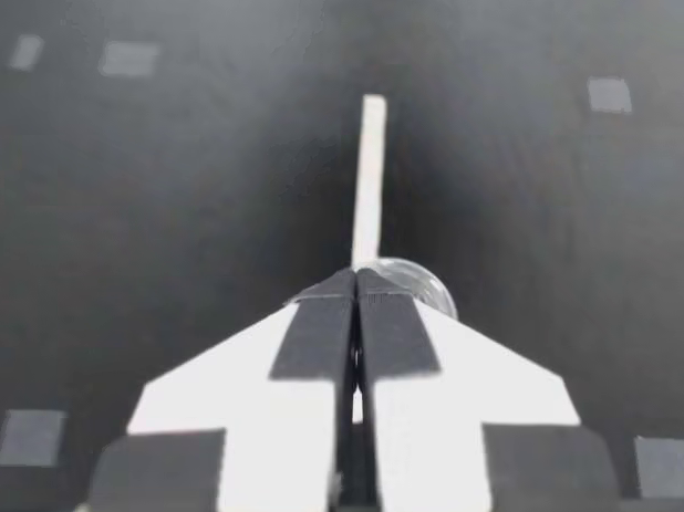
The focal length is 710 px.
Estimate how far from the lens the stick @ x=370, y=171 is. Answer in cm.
28.8 cm
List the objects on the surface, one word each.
Stick, patches, and something clear and round that's partly hidden by the gripper.
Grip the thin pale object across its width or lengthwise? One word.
Width
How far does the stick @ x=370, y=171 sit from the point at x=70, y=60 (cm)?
14.2 cm
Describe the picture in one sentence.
A black and white gripper is over a dark surface with several pale patches, above a clear round object and a thin, pale stick.
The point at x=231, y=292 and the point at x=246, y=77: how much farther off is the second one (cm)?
4.7 cm
